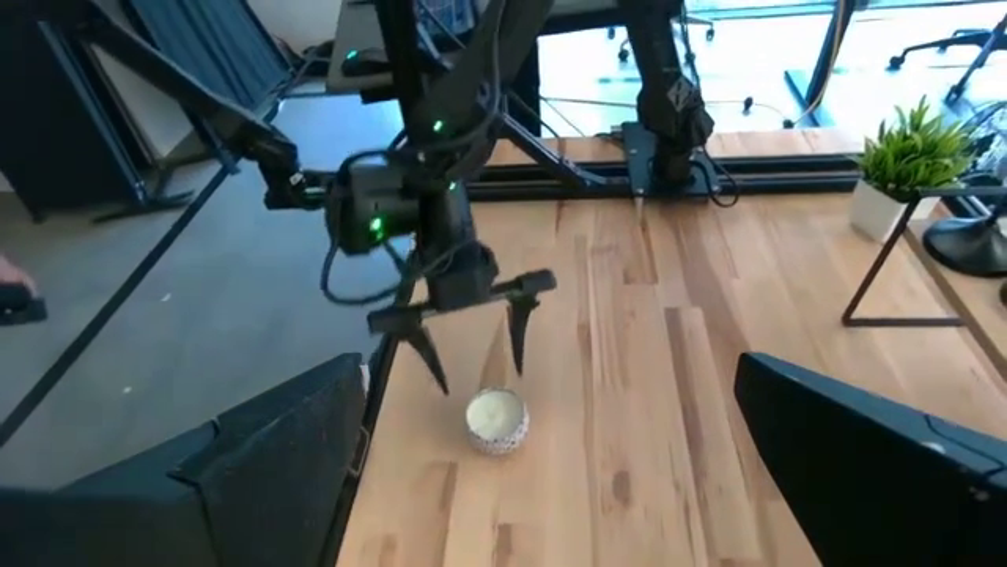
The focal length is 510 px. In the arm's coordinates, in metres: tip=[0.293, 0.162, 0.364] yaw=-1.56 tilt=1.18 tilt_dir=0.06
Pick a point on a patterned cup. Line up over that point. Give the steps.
Patterned cup: pixel (494, 411)
Spot straight below the gripper: below the image
Gap right in the image: about -0.078 m
Gap up in the image: about 0.215 m
Image right, in the arm's axes = (cos(yaw), sin(yaw)) = (cos(-1.56), sin(-1.56)) = (0.011, -1.000)
Image up, in the arm's axes = (-sin(yaw), cos(yaw)) = (1.000, 0.011)
Move = gap right * image right + gap up * image up = -0.078 * (0.011, -1.000) + 0.215 * (1.000, 0.011) = (0.214, 0.080) m
Goal = tip + move = (0.293, 0.162) + (0.214, 0.080) = (0.507, 0.242) m
Distance to move = sqrt(0.214^2 + 0.080^2) = 0.228 m
Lined up before moving (within 0.02 m)? 0.228 >= 0.02, so no
